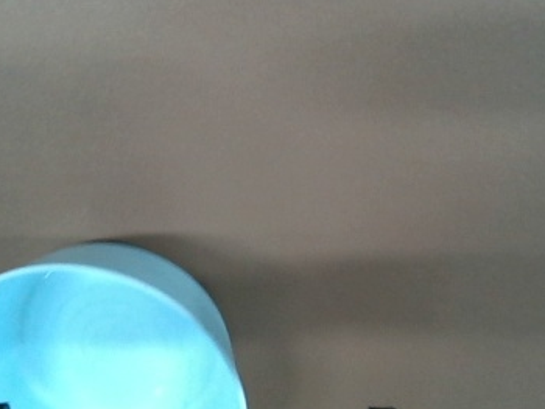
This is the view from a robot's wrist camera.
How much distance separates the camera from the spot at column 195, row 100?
About 216 mm

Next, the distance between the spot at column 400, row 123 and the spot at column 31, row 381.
About 187 mm

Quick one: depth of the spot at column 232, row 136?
About 219 mm

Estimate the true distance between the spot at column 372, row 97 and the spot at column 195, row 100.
About 63 mm

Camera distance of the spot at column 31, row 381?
About 254 mm

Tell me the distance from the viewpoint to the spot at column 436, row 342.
About 245 mm

